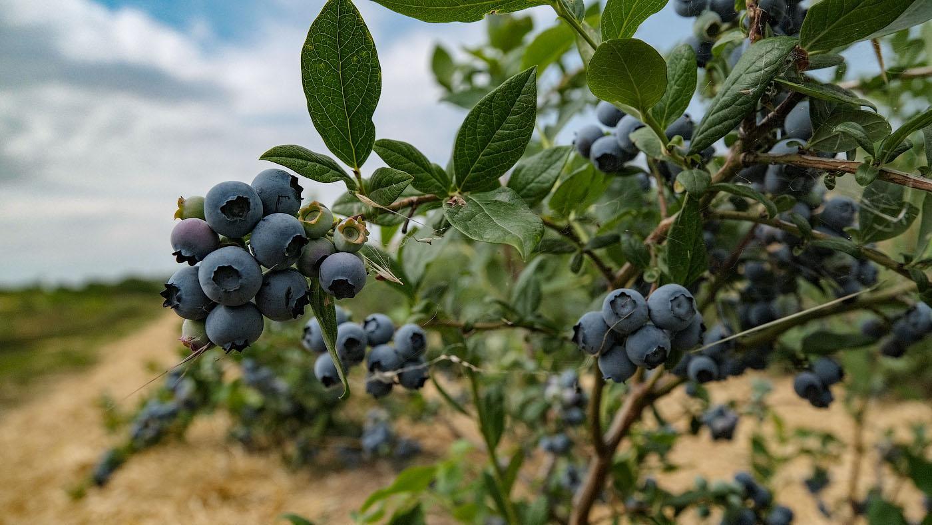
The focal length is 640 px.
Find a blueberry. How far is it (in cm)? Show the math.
Location: (230, 275)
Edge pixels: (200, 268), (261, 284)
Size in the image = √((261 - 200)² + (284 - 268)²) = 63 px
Physical size ≈ 1.5 cm
Depth = focal length · physical size / size in the image = 640 · 1.5 / 63 = 15.2 cm
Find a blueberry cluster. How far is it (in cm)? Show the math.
Location: (253, 247)
Edge pixels: (163, 296), (361, 219)
Size in the image = √((361 - 163)² + (296 - 219)²) = 212 px
Physical size ≈ 5.2 cm
Depth = focal length · physical size / size in the image = 640 · 5.2 / 212 = 15.7 cm
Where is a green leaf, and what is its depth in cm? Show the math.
Location: (495, 133)
Edge pixels: (461, 191), (533, 69)
Size in the image = √((533 - 461)² + (191 - 69)²) = 142 px
Physical size ≈ 4.2 cm
Depth = focal length · physical size / size in the image = 640 · 4.2 / 142 = 18.9 cm
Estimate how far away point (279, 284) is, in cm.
15.8
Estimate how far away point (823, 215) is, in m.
0.265
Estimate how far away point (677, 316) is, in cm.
19.7
